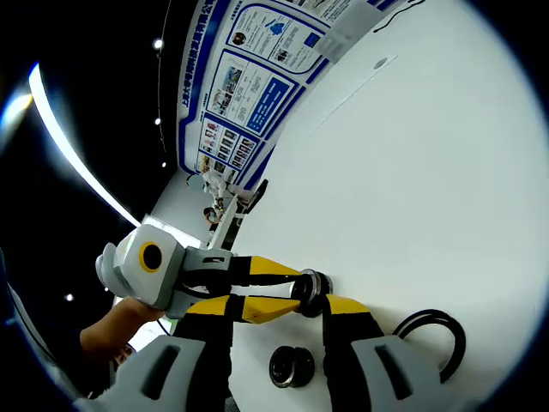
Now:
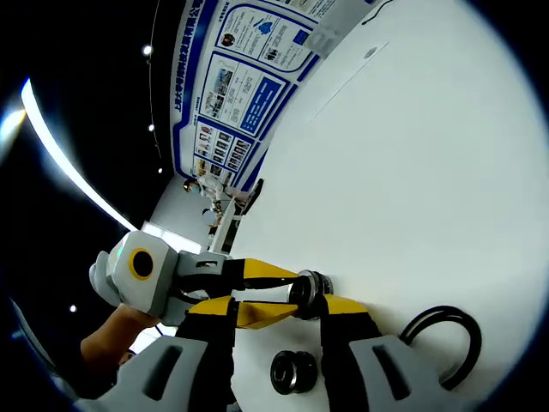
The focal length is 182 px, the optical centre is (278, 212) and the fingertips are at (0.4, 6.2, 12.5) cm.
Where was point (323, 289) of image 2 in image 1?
[324, 287]
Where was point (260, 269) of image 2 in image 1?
[265, 267]
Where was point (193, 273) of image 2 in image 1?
[199, 268]
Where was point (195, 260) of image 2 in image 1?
[202, 256]
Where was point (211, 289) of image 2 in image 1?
[214, 286]
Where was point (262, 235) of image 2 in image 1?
[265, 234]
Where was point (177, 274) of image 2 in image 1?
[183, 268]
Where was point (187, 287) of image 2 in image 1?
[192, 282]
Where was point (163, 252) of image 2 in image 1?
[171, 247]
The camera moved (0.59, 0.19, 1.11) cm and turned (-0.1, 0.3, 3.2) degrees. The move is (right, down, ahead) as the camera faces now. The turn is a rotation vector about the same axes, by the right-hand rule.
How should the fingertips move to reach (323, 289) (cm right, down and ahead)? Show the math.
Same point in image 1: (324, 287)
Lens distortion: small
With the camera's turn undone = (324, 287) rotated by (0.1, -0.3, -3.2) degrees = (327, 284)
Disparity in y = 284 − 289 = -5 px, too small to triangulate
Estimated depth ≈ 12.5 cm
Right of the camera ≈ 3.4 cm
Down from the camera ≈ 5.8 cm
Offset = (right, down, depth) − fingertips = (3.4, 5.8, 12.5) − (0.4, 6.2, 12.5) = (3.0, -0.4, 0.0) cm
Between the fingers? maybe
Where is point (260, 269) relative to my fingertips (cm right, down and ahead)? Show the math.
Same point in image 1: (265, 267)
Lens distortion: small
With the camera's turn undone = (265, 267) rotated by (0.1, -0.3, -3.2) degrees = (267, 267)
Disparity in x = 267 − 260 = 7 px, too small to triangulate
Estimated depth ≈ 14.8 cm
Right of the camera ≈ -1.5 cm
Down from the camera ≈ 4.9 cm
Offset = (right, down, depth) − fingertips = (-1.5, 4.9, 14.8) − (0.4, 6.2, 12.5) = (-1.9, -1.3, 2.3) cm
Between the fingers? no
